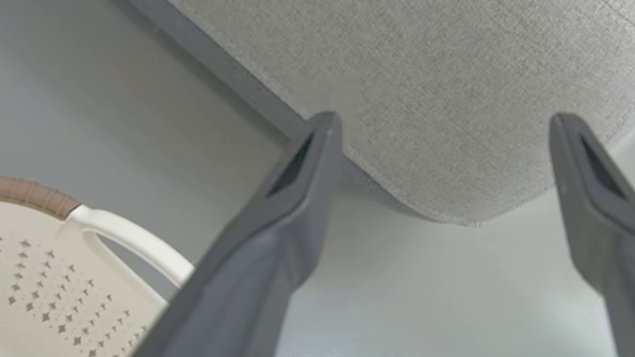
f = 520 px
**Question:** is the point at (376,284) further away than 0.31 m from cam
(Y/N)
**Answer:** Y

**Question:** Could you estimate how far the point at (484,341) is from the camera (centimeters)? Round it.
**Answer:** 51

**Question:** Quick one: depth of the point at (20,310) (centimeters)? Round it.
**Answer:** 36

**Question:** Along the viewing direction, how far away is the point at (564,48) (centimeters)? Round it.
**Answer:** 27

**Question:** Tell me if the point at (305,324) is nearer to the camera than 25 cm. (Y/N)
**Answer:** N

